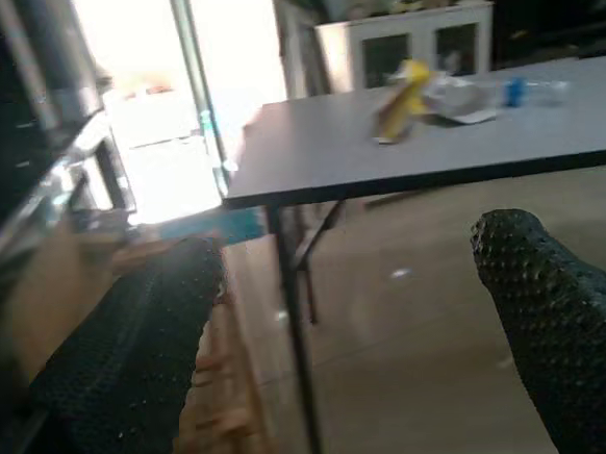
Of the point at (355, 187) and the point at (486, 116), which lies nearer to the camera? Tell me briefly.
The point at (355, 187) is nearer the lens.

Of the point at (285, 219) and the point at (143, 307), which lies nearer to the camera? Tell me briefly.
The point at (143, 307) is nearer the lens.

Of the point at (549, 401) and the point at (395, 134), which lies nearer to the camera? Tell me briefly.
The point at (549, 401) is nearer the lens.

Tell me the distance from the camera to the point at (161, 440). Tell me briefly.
Approximately 2.8 inches.

